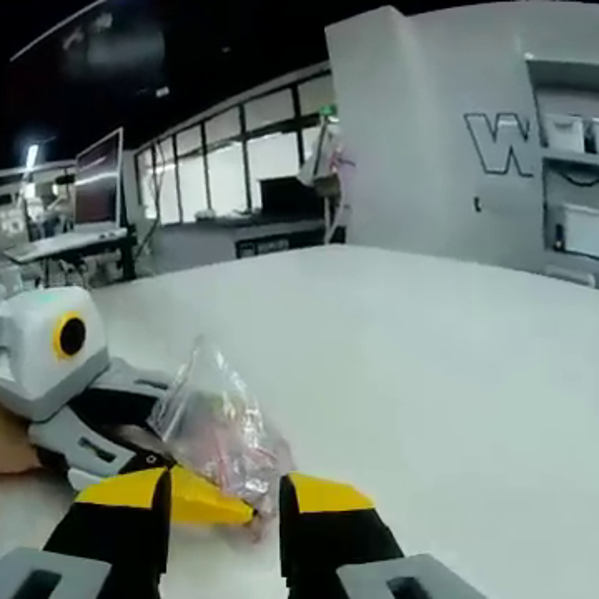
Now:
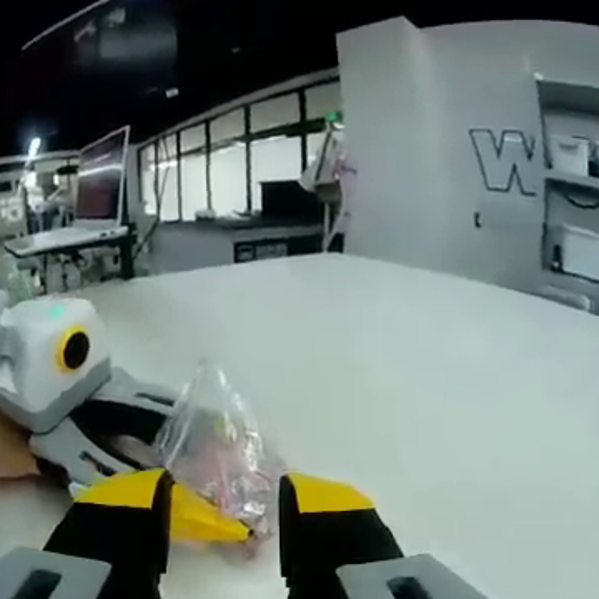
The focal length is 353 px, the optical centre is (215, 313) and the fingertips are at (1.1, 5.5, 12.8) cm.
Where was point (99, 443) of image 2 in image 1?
[98, 430]
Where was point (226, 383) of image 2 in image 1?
[224, 362]
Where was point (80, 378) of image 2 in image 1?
[78, 366]
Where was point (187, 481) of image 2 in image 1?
[185, 460]
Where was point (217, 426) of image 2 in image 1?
[215, 408]
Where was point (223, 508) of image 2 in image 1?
[224, 487]
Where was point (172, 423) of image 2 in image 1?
[167, 402]
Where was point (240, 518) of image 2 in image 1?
[242, 496]
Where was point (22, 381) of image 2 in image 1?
[19, 369]
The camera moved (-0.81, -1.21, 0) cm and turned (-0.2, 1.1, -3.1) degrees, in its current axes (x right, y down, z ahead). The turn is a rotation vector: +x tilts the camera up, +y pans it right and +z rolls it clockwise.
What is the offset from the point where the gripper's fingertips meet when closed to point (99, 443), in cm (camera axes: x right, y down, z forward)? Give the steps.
Match in image 1: (98, 430)
Lens distortion: too large to triangulate
Estimated depth ≈ 18.4 cm
Right of the camera ≈ -6.6 cm
Down from the camera ≈ 7.4 cm
From the fingertips = (right, down, depth) - fingertips = (-6.6, 7.4, 18.4) - (1.1, 5.5, 12.8) = (-7.7, 1.9, 5.6) cm
Between the fingers? no
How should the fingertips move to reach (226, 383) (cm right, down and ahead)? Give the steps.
Match in image 1: (224, 362)
Lens distortion: small
With the camera's turn undone = (224, 362) rotated by (0.2, -1.1, 3.1) degrees = (215, 361)
Disparity in y = 361 - 383 = -22 px
Pixels from centre = 361 - 313 = 48 px
Depth = (focal length × move down - pixels from centre × move ahead) / disparity = (353 × (-1.21) - 48 × 0) / (-22) = (-427.13 - 0) / (-22) = -427.13 / (-22) = 19.4 cm
Right of the camera = (x - centre x) × depth / focal length = (226 - 215) × 19.4 / 353 = 0.6 cm
Down from the camera = (y - centre y) × depth / focal length = (383 - 313) × 19.4 / 353 = 3.8 cm
From the fingertips = (right, down, depth) - fingertips = (0.6, 3.8, 19.4) - (1.1, 5.5, 12.8) = (-0.5, -1.7, 6.6) cm
Between the fingers? no
